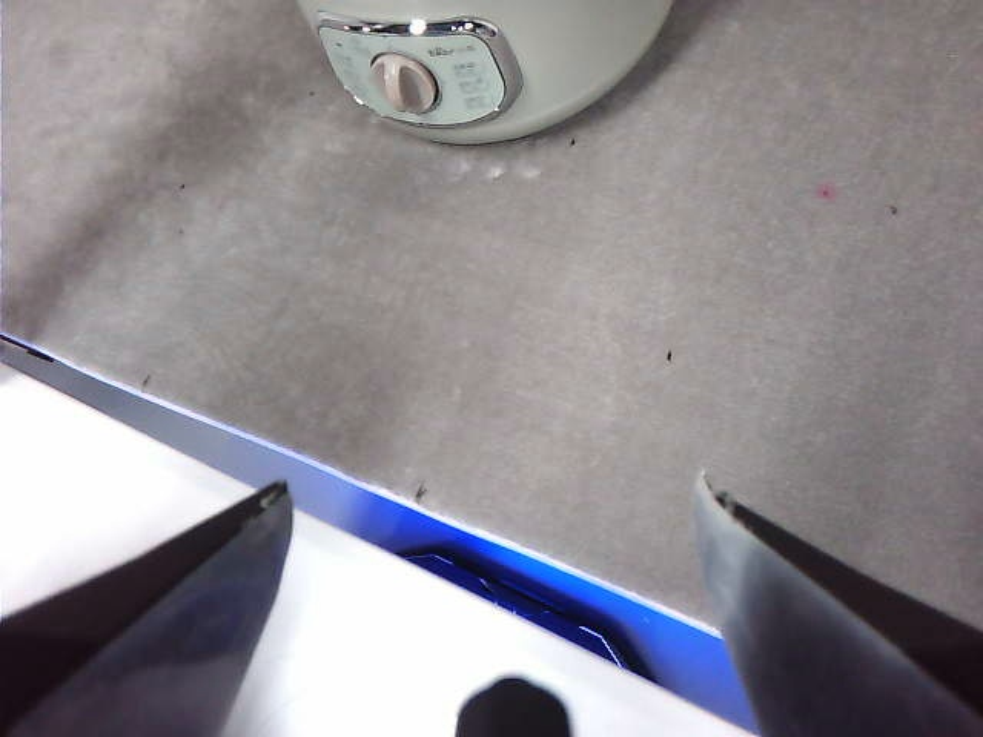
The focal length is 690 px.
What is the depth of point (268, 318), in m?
0.462
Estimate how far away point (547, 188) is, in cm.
44.6
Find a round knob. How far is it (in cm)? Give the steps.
Pixel: (404, 80)
Edges: (386, 54), (426, 110)
Apparent size = sqrt((426 - 386)^2 + (110 - 54)^2) = 69 px
True size: about 3.7 cm
Distance = focal length * true size / apparent size = 690 * 3.7 / 69 = 37.0 cm
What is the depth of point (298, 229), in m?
0.483
